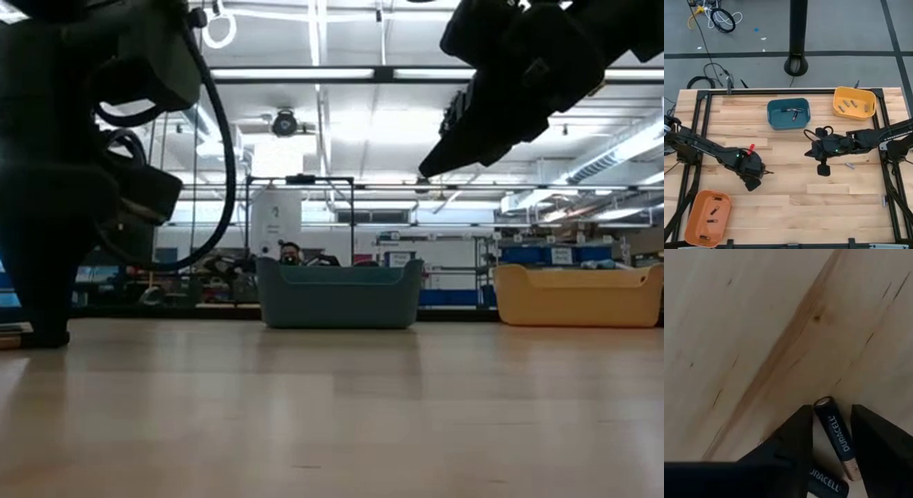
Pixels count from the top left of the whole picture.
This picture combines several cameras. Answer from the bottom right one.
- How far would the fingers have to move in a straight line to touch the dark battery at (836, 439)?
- From the fingertips, the distance to the dark battery at (836, 439) comes to 0.6in.
